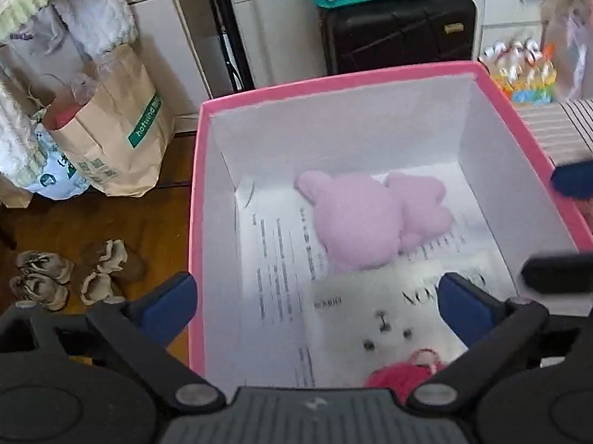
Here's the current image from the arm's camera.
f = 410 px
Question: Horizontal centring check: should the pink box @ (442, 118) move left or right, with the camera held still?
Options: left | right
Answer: left

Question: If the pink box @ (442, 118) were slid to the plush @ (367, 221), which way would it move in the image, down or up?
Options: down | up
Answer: down

